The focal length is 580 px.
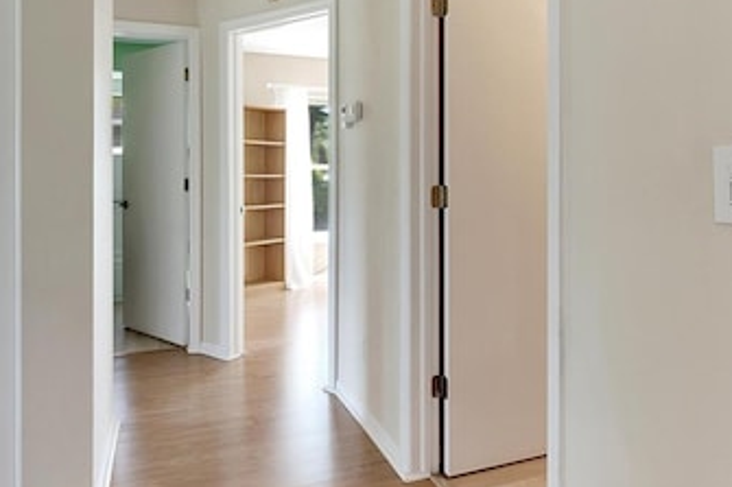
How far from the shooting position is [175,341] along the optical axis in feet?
13.0

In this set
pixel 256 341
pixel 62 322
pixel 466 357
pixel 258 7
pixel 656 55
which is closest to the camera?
pixel 656 55

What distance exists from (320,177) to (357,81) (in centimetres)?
392

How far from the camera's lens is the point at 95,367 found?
2.05 metres

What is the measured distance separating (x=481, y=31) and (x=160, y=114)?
2478mm

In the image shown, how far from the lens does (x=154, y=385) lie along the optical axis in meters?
3.31

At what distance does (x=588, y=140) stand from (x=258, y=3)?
2602 millimetres

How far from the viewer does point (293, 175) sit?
604 centimetres

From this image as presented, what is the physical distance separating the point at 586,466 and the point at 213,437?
1.83 meters

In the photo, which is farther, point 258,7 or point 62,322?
point 258,7

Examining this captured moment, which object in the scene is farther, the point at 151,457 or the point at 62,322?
the point at 151,457

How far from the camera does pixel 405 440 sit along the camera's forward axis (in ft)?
7.71

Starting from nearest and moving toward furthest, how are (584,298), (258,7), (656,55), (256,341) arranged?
(656,55)
(584,298)
(258,7)
(256,341)

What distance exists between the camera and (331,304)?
3182mm

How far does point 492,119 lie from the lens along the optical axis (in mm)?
2186

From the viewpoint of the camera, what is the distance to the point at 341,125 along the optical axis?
294 cm

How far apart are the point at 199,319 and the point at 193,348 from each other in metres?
0.18

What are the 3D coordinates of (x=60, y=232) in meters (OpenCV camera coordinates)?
(-0.96, -0.05, 1.87)

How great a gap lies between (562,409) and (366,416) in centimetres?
152

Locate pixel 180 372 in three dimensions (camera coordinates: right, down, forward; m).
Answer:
(-1.06, 0.71, 3.51)

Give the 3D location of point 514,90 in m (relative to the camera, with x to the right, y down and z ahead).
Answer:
(0.58, -0.61, 2.20)

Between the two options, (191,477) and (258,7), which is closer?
(191,477)

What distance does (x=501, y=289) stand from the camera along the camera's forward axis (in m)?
2.29
